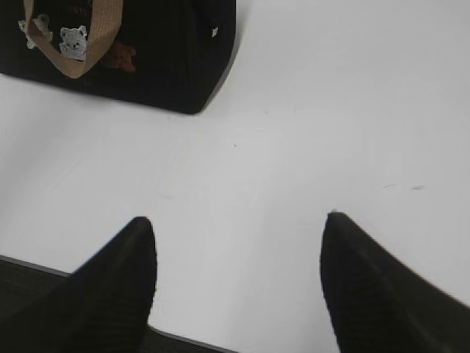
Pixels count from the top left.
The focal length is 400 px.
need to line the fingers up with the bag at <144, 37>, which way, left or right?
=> left
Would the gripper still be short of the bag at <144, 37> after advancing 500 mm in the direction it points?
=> Nope
